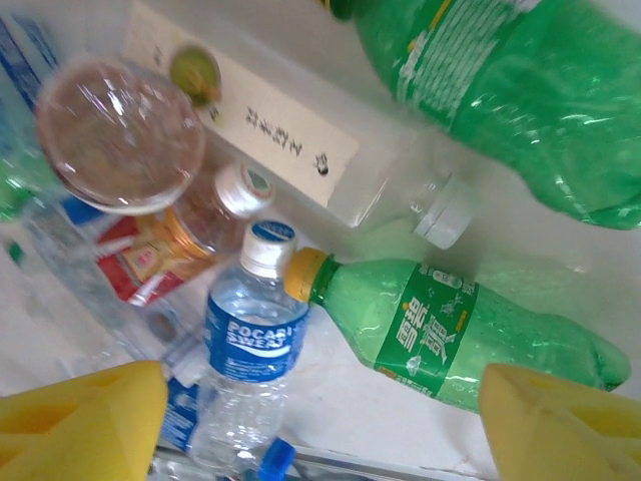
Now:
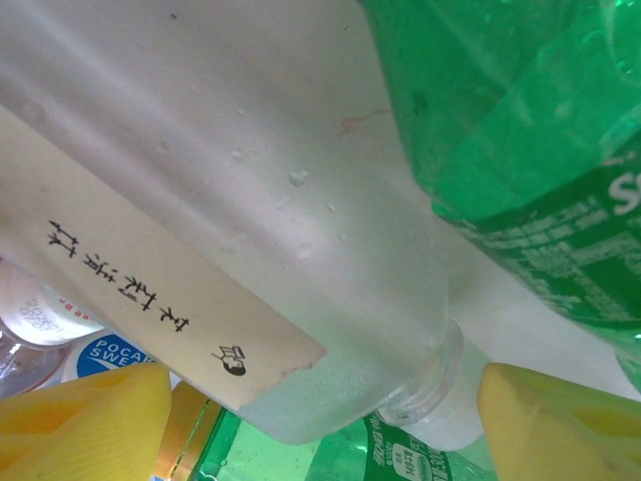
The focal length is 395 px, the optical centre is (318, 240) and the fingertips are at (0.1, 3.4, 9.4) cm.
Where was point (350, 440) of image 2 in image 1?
[404, 263]
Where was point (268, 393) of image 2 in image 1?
[339, 182]
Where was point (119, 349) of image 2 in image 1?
[283, 228]
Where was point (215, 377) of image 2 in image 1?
[315, 182]
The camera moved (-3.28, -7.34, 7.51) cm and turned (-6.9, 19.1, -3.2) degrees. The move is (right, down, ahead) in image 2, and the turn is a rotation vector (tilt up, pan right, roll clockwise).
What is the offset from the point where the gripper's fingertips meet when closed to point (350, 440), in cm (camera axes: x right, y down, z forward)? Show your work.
Same point in image 1: (404, 263)
Lens distortion: small
Without the rotation = (404, 263) rotated by (6.9, -19.1, 3.2) degrees = (271, 216)
Parallax in y = 216 − 440 = -224 px
Pixels from centre = 216 − 240 = -24 px
Depth = (focal length × move down − pixels from centre × move ahead) ÷ parallax = (395 × (-7.34) − (-24) × 7.51) ÷ (-224) = (-2899.3 − (-180.24)) ÷ (-224) = -2719.06 ÷ (-224) = 12.1 cm
Right of the camera = (x − centre x) × depth ÷ focal length = (350 − 318) × 12.1 ÷ 395 = 1.0 cm
Down from the camera = (y − centre y) × depth ÷ focal length = (440 − 240) × 12.1 ÷ 395 = 6.1 cm
From the fingertips = (right, down, depth) − fingertips = (1.0, 6.1, 12.1) − (0.1, 3.4, 9.4) = (0.9, 2.7, 2.7) cm
Between the fingers? no
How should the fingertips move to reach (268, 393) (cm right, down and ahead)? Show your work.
Same point in image 1: (339, 182)
Lens distortion: small
Without the rotation = (339, 182) rotated by (6.9, -19.1, 3.2) degrees = (208, 126)
Parallax in y = 126 − 393 = -267 px
Pixels from centre = 126 − 240 = -114 px
Depth = (focal length × move down − pixels from centre × move ahead) ÷ parallax = (395 × (-7.34) − (-114) × 7.51) ÷ (-267) = (-2899.3 − (-856.14)) ÷ (-267) = -2043.16 ÷ (-267) = 7.7 cm
Right of the camera = (x − centre x) × depth ÷ focal length = (268 − 318) × 7.7 ÷ 395 = -1.0 cm
Down from the camera = (y − centre y) × depth ÷ focal length = (393 − 240) × 7.7 ÷ 395 = 3.0 cm
From the fingertips = (right, down, depth) − fingertips = (-1.0, 3.0, 7.7) − (0.1, 3.4, 9.4) = (-1.1, -0.4, -1.7) cm
Between the fingers? maybe
